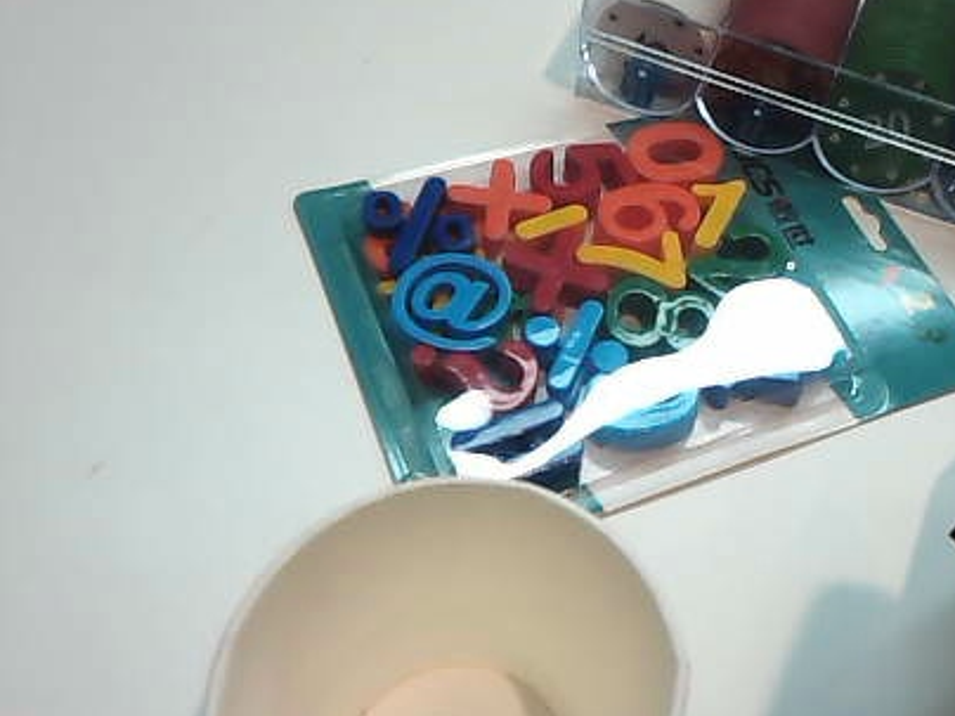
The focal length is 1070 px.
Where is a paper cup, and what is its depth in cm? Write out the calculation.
Location: (275, 596)
Edge pixels: (210, 680), (682, 712)
Size in pixels = sqrt((682 - 210)**2 + (712 - 680)**2) = 473 px
Physical size ~ 7.4 cm
Depth = focal length * physical size / size in pixels = 1070 * 7.4 / 473 = 16.7 cm
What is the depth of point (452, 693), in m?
0.249
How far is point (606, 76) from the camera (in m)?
0.358
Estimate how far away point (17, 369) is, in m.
0.284
